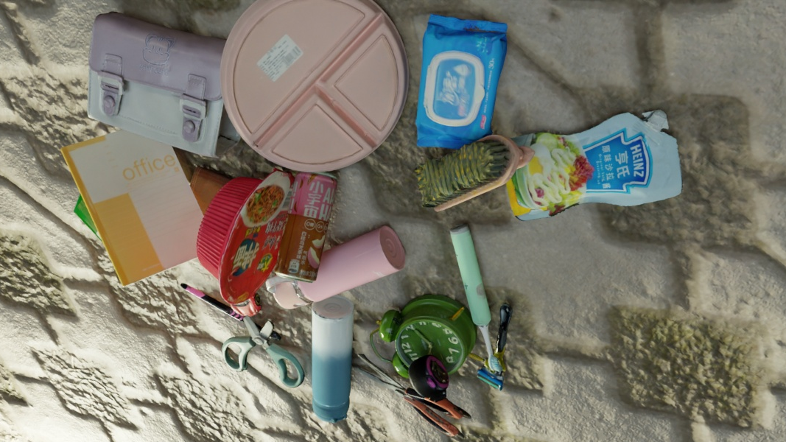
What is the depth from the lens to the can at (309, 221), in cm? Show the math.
Opposite edges: (318, 173), (295, 279)
Physical size across the view: about 14.6 cm
Size in the image = sqrt((318 - 295)^2 + (279 - 173)^2) = 108 px
Focal length: about 680 px
Distance from the camera = focal length * physical size / size in the image = 680 * 14.6 / 108 = 91.9 cm
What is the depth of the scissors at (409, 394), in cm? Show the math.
Opposite edges: (354, 352), (460, 433)
Physical size across the view: about 20.3 cm
Size in the image = sqrt((460 - 354)^2 + (433 - 352)^2) = 133 px
Distance from the camera = focal length * physical size / size in the image = 680 * 20.3 / 133 = 103.8 cm
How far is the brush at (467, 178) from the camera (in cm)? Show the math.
Opposite edges: (420, 194), (531, 148)
Physical size across the view: about 14.2 cm
Size in the image = sqrt((531 - 420)^2 + (194 - 148)^2) = 120 px
Distance from the camera = focal length * physical size / size in the image = 680 * 14.2 / 120 = 80.5 cm
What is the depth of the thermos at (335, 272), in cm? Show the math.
Opposite edges: (273, 298), (402, 243)
Physical size across the view: about 19.8 cm
Size in the image = sqrt((402 - 273)^2 + (298 - 243)^2) = 140 px
Distance from the camera = focal length * physical size / size in the image = 680 * 19.8 / 140 = 96.2 cm
